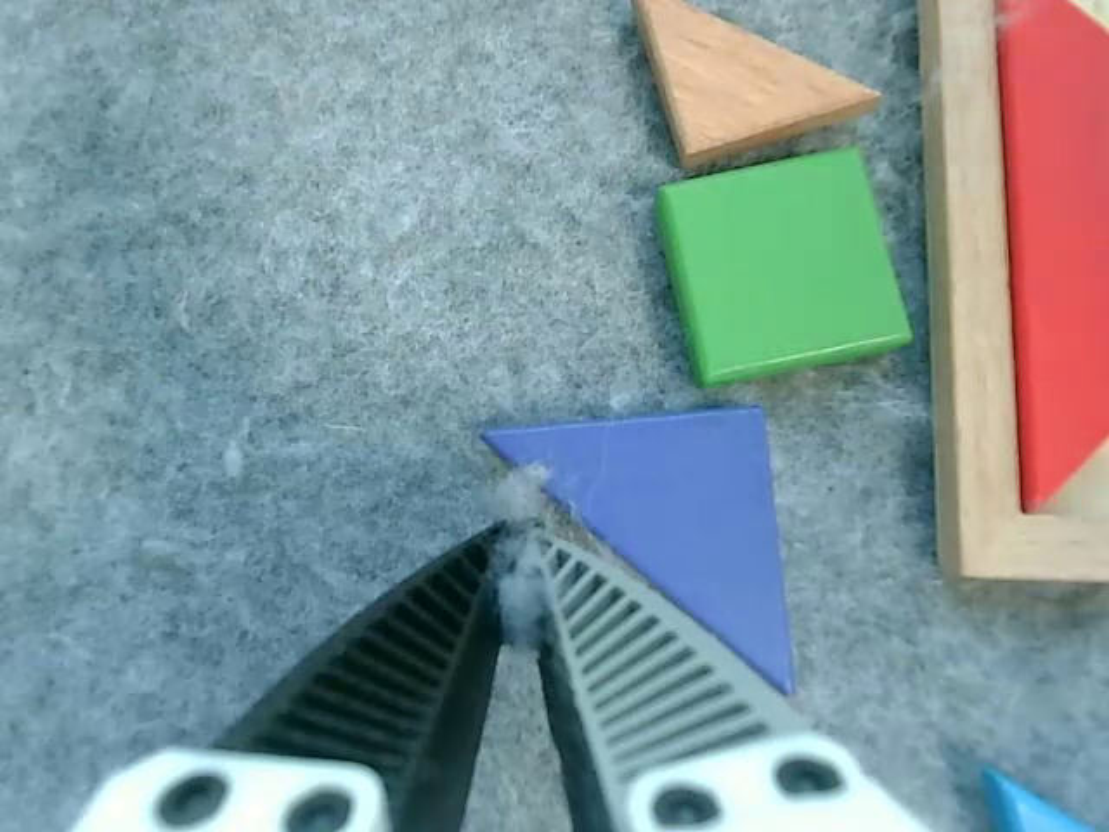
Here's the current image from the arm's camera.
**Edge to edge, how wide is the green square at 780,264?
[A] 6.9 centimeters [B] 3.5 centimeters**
[B] 3.5 centimeters

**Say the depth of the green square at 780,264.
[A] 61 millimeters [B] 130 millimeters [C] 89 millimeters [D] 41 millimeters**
[B] 130 millimeters

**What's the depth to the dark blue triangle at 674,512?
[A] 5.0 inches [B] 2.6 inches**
[A] 5.0 inches

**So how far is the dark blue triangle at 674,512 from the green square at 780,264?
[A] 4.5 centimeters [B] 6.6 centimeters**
[A] 4.5 centimeters

